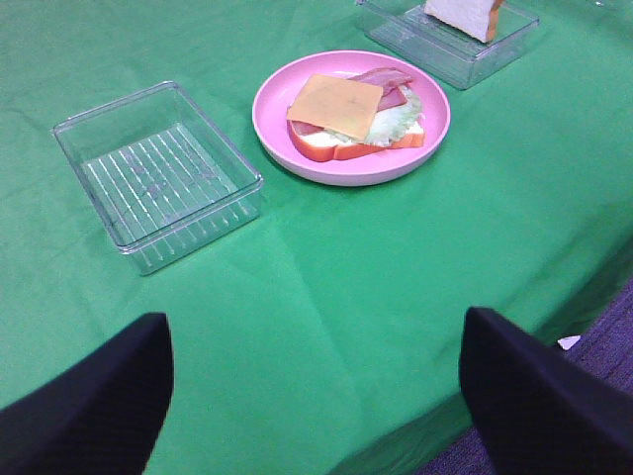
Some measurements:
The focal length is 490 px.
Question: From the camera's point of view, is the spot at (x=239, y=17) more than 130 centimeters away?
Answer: no

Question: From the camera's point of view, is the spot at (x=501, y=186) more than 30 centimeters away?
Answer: yes

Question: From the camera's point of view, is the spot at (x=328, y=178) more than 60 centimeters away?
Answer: no

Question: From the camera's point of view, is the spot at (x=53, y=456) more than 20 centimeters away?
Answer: no

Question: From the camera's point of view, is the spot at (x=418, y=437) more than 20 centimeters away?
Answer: yes

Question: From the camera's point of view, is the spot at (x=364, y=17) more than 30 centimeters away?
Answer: yes

